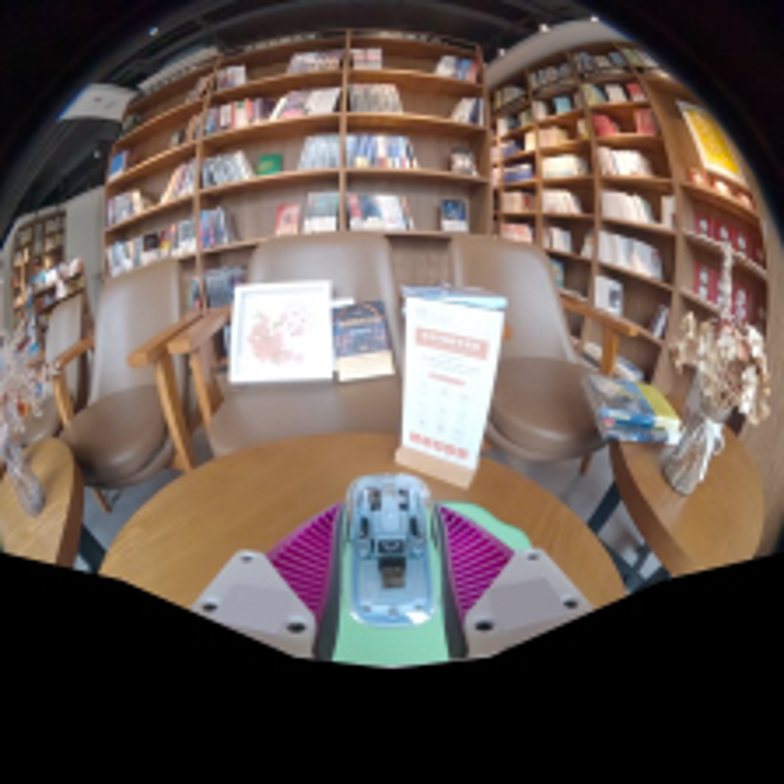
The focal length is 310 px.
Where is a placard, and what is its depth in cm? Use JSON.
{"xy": [449, 348], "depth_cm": 31.6}
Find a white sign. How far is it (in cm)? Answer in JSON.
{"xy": [278, 330], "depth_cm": 81.5}
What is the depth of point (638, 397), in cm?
46.9
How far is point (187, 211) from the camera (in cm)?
141.0
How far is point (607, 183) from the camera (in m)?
1.437
